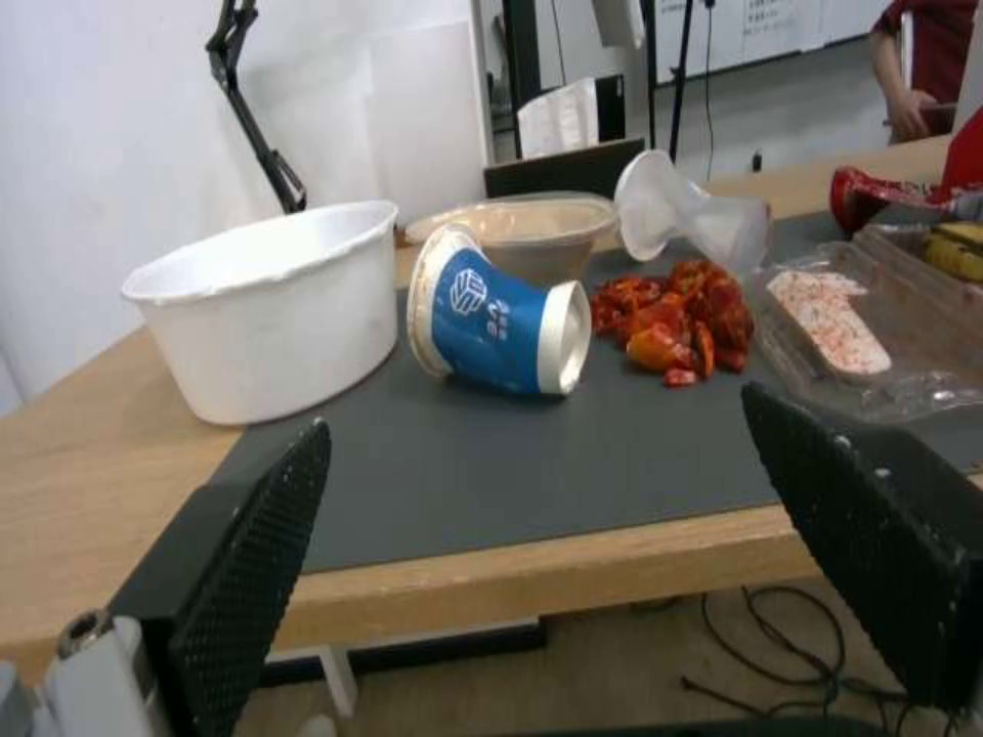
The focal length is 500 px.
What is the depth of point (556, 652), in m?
1.129
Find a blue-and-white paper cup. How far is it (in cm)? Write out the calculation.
Location: (499, 322)
Endpoints: (409, 292), (591, 336)
Apparent size = √((591 - 409)² + (336 - 292)²) = 187 px
Physical size ≈ 13.1 cm
Depth = focal length · physical size / apparent size = 500 · 13.1 / 187 = 35.0 cm
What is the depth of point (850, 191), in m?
0.470
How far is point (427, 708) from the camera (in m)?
1.076
